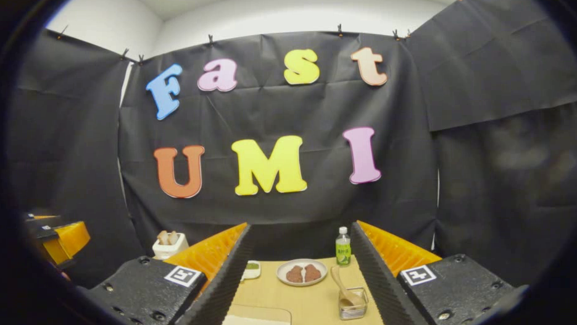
Is there a green bottle in view? Return a boolean.
True

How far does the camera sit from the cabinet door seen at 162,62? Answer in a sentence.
I can't tell, because I don't see any cabinet door.

farther from camera: the spot at 303,221 or the spot at 360,275? Answer in a sentence.
Seen from the camera, of the spot at 303,221 and the spot at 360,275 the further one is the spot at 303,221.

Is the spot at 421,76 nearer than 0.45 meters to the camera or not? Return a boolean.
False

